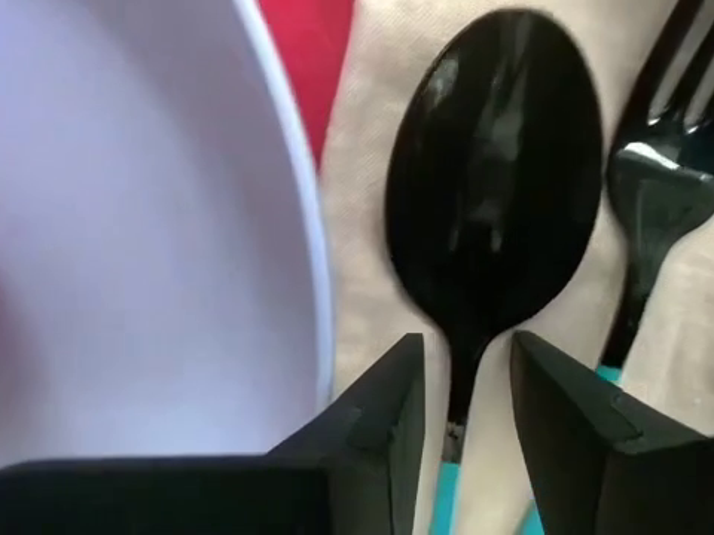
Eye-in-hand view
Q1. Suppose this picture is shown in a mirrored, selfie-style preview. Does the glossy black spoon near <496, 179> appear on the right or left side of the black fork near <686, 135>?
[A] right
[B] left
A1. A

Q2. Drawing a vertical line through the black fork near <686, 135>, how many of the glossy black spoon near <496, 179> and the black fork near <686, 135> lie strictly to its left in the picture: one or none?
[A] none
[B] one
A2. B

